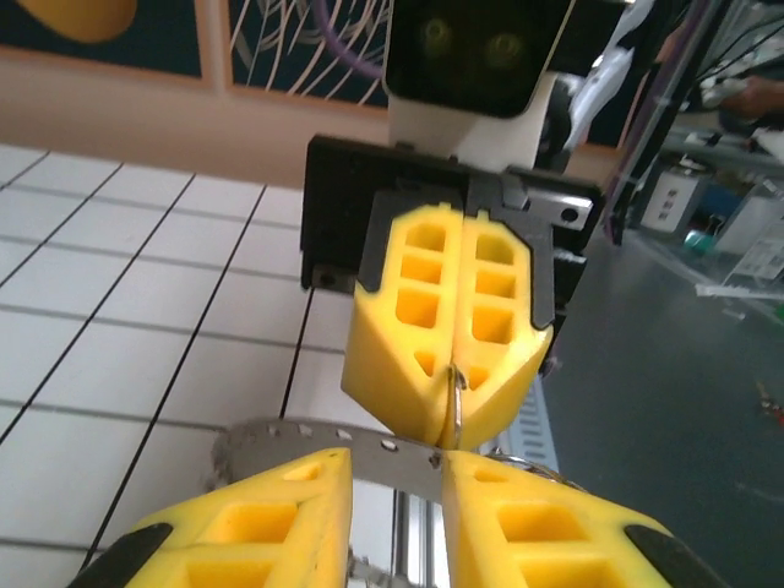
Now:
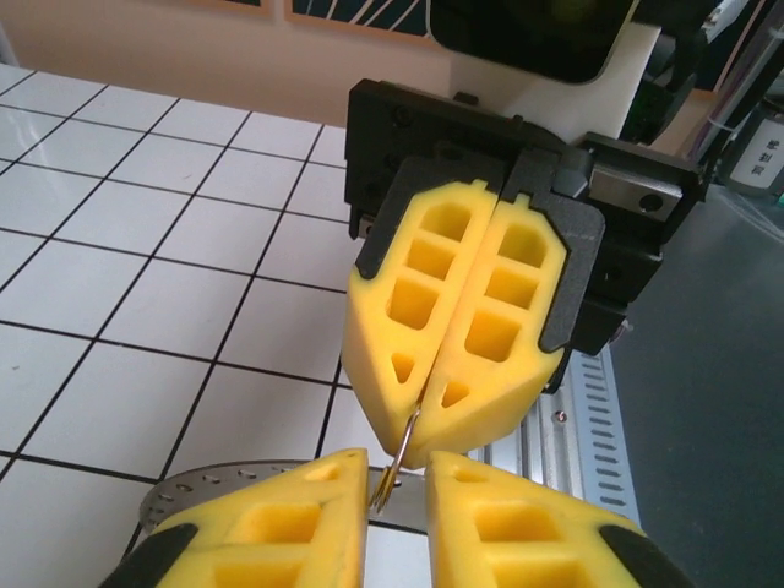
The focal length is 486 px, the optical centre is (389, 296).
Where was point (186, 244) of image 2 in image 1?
[127, 304]
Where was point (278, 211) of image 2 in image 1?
[221, 268]
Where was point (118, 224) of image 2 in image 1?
[55, 288]
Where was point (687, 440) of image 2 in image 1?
[617, 467]
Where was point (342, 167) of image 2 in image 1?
[285, 222]
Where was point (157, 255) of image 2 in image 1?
[96, 316]
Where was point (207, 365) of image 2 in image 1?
[146, 425]
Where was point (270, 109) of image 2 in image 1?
[213, 172]
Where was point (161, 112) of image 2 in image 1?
[103, 177]
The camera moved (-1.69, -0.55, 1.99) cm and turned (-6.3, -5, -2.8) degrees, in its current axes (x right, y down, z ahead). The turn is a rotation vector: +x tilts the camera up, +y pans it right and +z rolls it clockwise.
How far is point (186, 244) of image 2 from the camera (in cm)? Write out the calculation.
Match in image 1: (127, 304)
Lens distortion: small
Corrected for the turn = (127, 304) rotated by (6.3, 5, 2.8) degrees = (179, 240)
Parallax in x = 179 - 186 = -7 px, too small to triangulate
Depth: about 47.4 cm
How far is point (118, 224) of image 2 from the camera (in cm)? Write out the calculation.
Match in image 1: (55, 288)
Lens distortion: small
Corrected for the turn = (55, 288) rotated by (6.3, 5, 2.8) degrees = (113, 221)
Parallax in x = 113 - 118 = -5 px, too small to triangulate
Depth: about 48.2 cm
